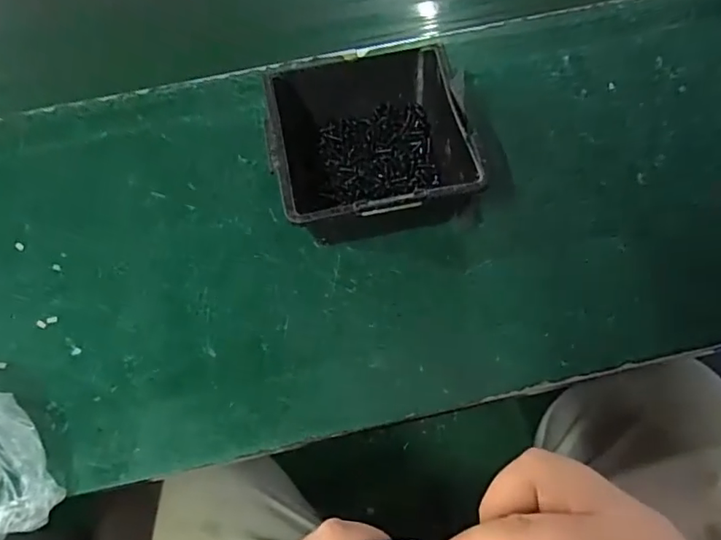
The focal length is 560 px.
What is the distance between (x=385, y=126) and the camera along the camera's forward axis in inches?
15.50

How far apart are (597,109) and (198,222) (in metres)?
0.303

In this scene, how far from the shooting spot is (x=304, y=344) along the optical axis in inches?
13.48

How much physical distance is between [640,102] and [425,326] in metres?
0.243

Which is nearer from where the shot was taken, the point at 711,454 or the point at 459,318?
the point at 459,318

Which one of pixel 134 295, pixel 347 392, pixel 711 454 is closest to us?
pixel 347 392

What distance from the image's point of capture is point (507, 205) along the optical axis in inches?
14.97

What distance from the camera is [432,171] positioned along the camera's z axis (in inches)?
14.96

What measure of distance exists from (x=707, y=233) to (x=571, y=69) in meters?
0.157

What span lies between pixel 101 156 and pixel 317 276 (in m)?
0.189

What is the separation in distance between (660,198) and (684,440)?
0.243 m

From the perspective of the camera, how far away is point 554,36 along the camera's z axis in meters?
0.437

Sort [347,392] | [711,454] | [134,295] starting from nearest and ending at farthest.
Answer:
[347,392], [134,295], [711,454]

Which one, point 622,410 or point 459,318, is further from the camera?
point 622,410

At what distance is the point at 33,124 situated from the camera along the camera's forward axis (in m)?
0.425

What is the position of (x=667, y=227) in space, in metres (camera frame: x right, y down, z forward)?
(0.209, -0.029, 0.379)

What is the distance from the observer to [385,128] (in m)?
0.394

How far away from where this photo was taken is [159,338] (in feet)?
1.143

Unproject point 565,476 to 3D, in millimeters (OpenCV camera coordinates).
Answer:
(77, 78, 211)

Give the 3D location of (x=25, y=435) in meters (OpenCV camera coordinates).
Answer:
(-0.185, 0.091, 0.308)

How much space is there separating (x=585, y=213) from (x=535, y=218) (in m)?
0.037

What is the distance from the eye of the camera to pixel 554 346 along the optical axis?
0.344 m

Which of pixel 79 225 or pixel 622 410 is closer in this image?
pixel 79 225
